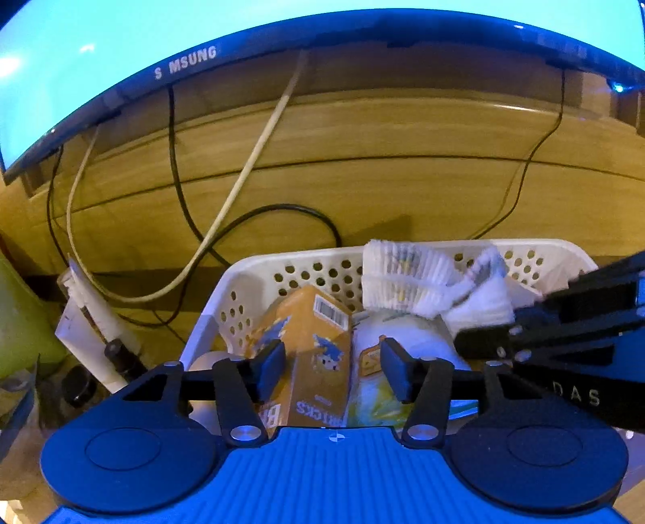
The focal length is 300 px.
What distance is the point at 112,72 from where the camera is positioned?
18.7 cm

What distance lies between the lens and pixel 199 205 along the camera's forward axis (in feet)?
1.04

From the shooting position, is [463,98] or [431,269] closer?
[431,269]

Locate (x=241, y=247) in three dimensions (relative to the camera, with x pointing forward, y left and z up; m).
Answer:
(0.345, 0.101, 0.029)

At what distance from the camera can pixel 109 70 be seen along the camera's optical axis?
186 millimetres

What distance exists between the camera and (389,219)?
1.004ft

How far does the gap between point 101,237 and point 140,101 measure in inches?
8.65

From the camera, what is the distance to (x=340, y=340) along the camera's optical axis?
201mm

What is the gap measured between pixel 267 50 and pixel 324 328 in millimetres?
211

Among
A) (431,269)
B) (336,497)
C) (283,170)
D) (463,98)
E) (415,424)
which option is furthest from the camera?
(283,170)

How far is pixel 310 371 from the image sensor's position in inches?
6.59

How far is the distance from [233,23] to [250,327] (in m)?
0.26

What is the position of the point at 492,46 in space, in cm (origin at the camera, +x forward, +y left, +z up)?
(15.5, -12.5, 17.2)

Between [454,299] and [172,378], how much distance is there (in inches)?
6.16

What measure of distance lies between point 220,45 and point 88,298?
0.29 meters

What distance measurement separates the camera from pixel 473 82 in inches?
8.55

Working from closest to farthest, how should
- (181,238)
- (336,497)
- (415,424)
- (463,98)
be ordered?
(336,497) → (415,424) → (463,98) → (181,238)

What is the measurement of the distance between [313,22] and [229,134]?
14.8 centimetres

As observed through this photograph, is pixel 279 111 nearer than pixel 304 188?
Yes

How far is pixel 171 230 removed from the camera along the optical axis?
1.129 ft

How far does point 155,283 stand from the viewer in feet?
1.30

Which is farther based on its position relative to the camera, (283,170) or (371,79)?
(283,170)

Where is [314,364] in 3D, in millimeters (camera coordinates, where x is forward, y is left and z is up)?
(173, 8, -54)
